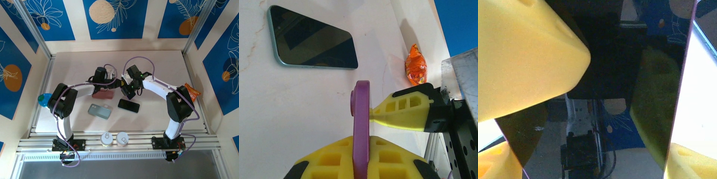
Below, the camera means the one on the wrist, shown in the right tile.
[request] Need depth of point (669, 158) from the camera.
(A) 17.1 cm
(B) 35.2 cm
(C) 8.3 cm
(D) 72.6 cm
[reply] (C) 8.3 cm
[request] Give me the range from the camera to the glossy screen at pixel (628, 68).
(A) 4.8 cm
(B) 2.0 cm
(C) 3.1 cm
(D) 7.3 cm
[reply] (D) 7.3 cm
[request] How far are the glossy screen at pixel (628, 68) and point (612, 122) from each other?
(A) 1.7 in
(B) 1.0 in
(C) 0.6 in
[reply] (B) 1.0 in
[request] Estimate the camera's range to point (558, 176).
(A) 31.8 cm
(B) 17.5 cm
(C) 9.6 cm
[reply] (C) 9.6 cm
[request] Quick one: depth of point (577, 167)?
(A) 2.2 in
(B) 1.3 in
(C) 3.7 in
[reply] (C) 3.7 in
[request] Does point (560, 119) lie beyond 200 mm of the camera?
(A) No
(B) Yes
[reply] (A) No
